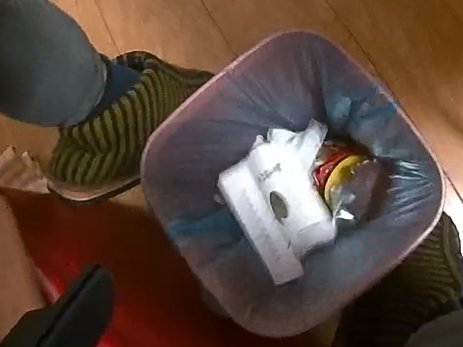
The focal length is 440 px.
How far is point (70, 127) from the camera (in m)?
0.434
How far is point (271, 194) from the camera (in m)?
0.455
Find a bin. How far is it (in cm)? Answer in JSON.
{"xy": [292, 180], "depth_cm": 46.6}
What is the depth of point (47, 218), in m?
0.346
